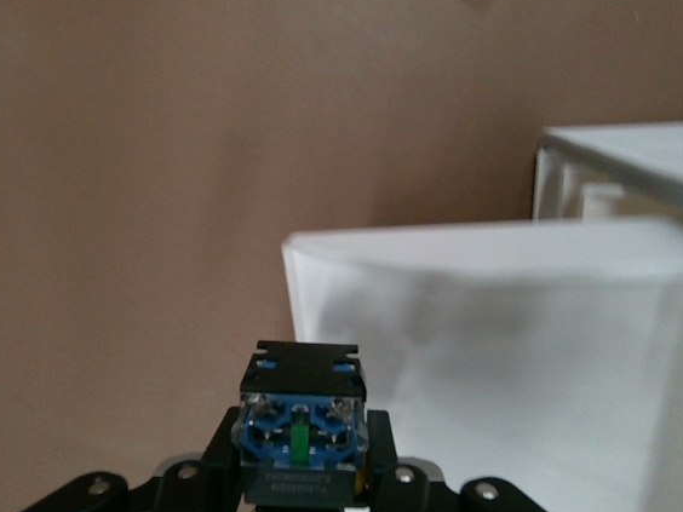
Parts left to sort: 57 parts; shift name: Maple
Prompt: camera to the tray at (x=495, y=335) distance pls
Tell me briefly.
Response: 21.4cm from the camera.

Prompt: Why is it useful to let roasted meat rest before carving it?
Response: Resting lets the juices settle back into the meat, so less runs out when it is cut.

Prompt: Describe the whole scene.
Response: A black gripper at the bottom holds a small black and blue part with a green piece in its middle. To the right is a large white box-like object, with another pale boxy object behind it. The background is a plain brown surface.

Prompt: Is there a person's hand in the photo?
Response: No, none is visible.

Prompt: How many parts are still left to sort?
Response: There are 57 parts left to sort.

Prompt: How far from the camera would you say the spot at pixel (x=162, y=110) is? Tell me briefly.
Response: Maybe 41.7cm.

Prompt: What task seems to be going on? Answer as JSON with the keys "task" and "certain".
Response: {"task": "moving a small held part near a white container, perhaps to put it in", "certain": false}

